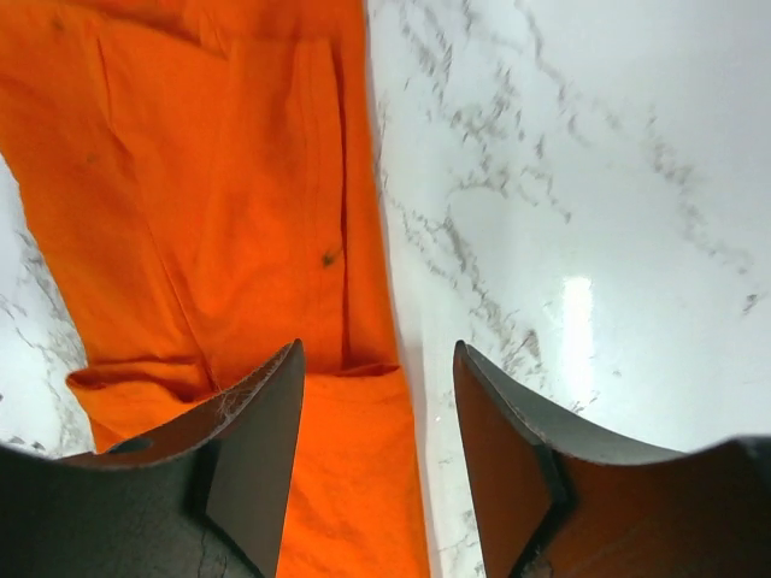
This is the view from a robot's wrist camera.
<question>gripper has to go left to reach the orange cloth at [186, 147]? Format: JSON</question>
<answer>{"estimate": true}</answer>
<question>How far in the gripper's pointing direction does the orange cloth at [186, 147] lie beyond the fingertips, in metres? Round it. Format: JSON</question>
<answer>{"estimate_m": 0.13}</answer>
